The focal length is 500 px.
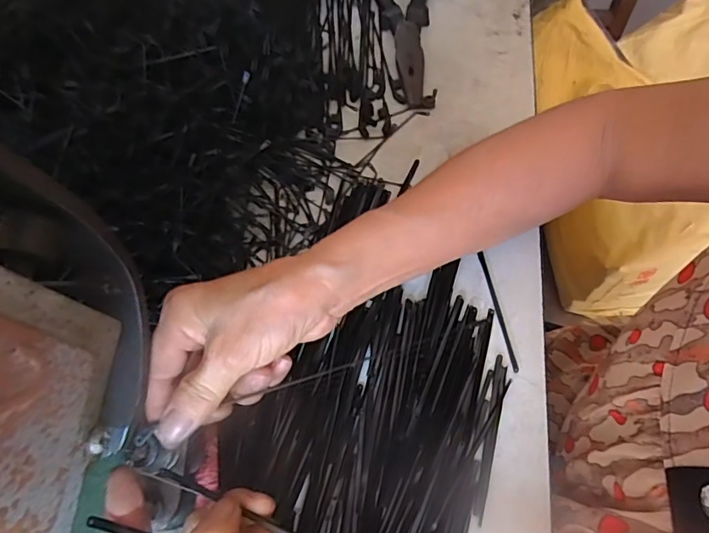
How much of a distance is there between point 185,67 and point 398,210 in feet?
0.696

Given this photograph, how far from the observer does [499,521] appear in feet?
0.940

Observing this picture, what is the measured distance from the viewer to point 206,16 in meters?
0.389

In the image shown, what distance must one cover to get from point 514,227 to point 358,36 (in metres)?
0.240

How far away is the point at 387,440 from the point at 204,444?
4.50 inches

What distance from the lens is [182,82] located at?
386mm

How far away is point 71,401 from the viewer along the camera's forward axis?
17.7 cm

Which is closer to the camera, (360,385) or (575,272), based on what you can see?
(360,385)

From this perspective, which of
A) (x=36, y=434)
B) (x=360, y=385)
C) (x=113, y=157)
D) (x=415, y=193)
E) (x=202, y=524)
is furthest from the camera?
(x=113, y=157)

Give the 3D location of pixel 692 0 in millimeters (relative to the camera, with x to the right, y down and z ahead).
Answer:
(571, -447, 808)

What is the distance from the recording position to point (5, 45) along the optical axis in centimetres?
41.4

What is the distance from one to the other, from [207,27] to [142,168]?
11.4cm

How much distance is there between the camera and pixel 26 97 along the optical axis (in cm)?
39.9

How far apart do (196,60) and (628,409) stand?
1.206ft

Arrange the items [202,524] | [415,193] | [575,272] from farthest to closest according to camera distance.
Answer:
[575,272] → [415,193] → [202,524]

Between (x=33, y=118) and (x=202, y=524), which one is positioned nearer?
(x=202, y=524)

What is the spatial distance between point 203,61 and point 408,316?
236 mm

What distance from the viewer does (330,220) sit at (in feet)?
1.243

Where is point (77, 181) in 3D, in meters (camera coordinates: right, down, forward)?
(-0.175, -0.053, 0.358)

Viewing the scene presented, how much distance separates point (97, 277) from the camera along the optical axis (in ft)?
0.803

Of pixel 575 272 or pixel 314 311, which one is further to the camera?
pixel 575 272

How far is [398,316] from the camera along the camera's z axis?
0.342 meters

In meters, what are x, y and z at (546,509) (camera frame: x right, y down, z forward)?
(0.118, 0.149, 0.286)
